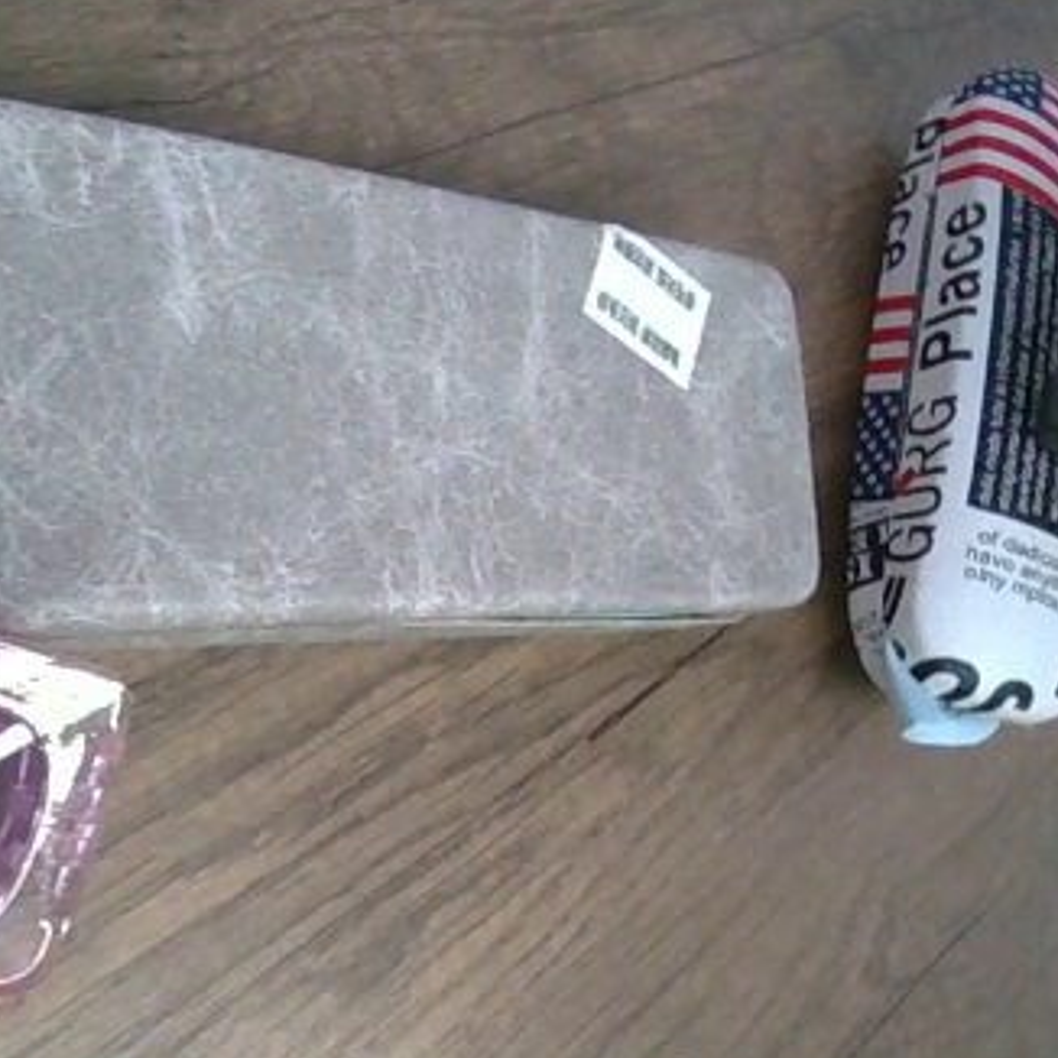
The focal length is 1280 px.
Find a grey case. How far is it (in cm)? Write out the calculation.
Pixel: (219, 391)
Edges: (347, 170), (347, 631)
Size in pixels = 631 - 170 = 461 px
Actual size ≈ 6.6 cm
Depth = focal length × actual size / size in pixels = 1280 × 6.6 / 461 = 18.3 cm
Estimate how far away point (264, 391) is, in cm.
17.1
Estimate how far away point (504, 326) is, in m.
0.196
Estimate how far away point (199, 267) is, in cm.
16.6
